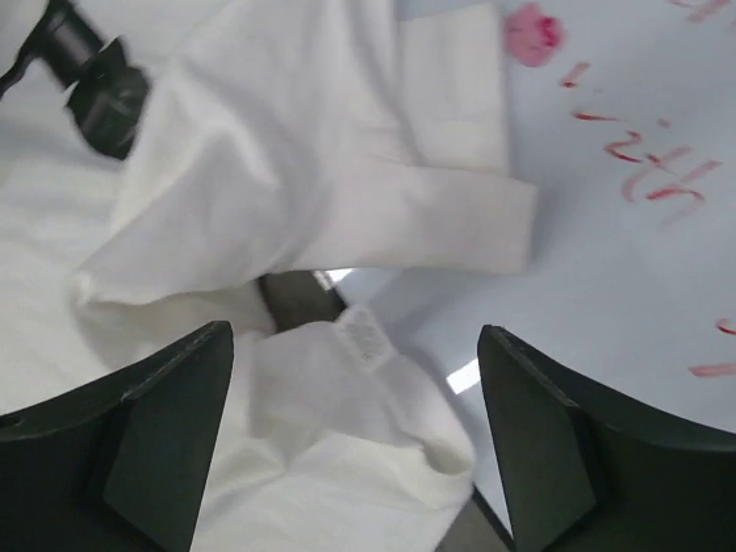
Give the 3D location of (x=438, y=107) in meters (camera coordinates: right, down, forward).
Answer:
(0.036, -0.086, 0.260)

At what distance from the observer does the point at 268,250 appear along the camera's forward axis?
0.868ft

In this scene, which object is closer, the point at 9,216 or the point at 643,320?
the point at 643,320

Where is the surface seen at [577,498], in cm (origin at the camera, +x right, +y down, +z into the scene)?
(3.3, 3.5, 8.2)

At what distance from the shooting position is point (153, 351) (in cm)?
23.4

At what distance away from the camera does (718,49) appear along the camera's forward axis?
23.3cm

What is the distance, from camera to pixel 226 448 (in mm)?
314

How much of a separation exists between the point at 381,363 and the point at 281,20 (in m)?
0.18

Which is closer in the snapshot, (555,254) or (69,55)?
(555,254)

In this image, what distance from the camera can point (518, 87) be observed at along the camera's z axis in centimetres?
25.2

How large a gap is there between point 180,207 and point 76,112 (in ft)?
0.45

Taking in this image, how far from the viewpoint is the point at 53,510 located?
6.4 cm

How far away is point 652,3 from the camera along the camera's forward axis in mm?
235

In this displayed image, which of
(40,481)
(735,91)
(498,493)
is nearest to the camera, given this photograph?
(40,481)

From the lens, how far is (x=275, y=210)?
259 mm

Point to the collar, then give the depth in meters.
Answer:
[364, 339], 0.272 meters

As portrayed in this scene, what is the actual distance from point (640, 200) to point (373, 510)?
0.737ft

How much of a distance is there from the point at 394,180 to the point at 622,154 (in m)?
0.11
